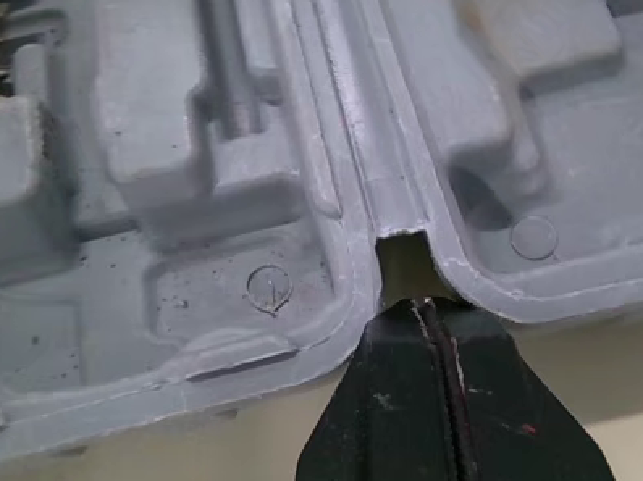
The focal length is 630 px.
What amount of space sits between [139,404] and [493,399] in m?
0.050

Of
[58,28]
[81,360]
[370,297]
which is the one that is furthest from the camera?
[58,28]

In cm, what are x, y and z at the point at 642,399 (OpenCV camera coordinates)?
(5.4, 2.7, 10.1)

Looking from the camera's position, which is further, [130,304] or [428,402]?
[130,304]

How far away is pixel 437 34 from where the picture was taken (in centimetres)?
10.8

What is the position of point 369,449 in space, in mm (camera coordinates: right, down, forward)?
(5, 21, 62)

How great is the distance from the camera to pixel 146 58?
0.115 m

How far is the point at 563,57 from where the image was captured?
11.7 cm

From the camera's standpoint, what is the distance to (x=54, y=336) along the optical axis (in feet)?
0.371

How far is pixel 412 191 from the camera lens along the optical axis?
0.094 m

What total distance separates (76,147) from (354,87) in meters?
0.055

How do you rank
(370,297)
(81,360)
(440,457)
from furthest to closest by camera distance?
(81,360)
(370,297)
(440,457)

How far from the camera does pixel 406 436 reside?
6.3 centimetres

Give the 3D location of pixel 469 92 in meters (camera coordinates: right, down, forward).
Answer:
(0.024, -0.024, 0.103)

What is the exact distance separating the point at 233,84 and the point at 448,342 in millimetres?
66

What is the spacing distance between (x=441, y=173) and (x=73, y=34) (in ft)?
0.276

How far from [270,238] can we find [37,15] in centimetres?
7.2

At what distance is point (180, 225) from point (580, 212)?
0.071m

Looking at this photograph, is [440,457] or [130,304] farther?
[130,304]

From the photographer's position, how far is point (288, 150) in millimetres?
108

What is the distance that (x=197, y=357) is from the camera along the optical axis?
0.297ft

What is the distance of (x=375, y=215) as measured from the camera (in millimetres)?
94

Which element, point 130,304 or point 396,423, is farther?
point 130,304
